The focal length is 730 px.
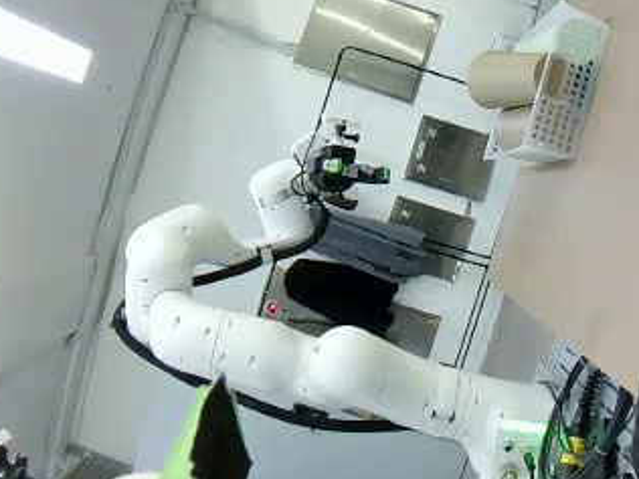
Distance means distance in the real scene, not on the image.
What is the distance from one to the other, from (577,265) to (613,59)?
0.899ft

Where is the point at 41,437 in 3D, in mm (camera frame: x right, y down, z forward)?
(-1602, 1137, 3932)

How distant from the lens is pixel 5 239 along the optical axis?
3.003 metres

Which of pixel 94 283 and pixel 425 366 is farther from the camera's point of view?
pixel 94 283

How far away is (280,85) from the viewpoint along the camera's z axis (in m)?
4.217

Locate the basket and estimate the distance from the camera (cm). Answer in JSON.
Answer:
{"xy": [559, 106], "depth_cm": 85.2}

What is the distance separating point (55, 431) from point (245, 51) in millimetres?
2509

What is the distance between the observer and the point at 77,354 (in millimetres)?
4119

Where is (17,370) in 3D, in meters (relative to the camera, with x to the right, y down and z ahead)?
(-1.495, 0.658, 3.406)

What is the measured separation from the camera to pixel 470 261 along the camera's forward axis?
13.476ft

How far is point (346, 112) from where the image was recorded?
4.198m

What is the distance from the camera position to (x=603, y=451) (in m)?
0.820

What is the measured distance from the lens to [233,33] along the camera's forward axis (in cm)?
422.7

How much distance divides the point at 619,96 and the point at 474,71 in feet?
0.846

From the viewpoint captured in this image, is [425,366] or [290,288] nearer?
[425,366]

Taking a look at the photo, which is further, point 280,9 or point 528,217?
point 280,9

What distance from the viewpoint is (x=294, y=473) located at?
4.033 metres

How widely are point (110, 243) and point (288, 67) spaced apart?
4.756 ft
